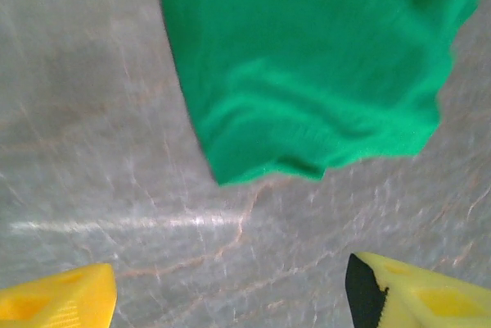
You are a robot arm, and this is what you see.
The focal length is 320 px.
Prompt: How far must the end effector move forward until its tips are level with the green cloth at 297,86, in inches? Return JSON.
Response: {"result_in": 4.8}

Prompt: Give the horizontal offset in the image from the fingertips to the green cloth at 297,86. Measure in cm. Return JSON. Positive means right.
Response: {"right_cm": 4.0}

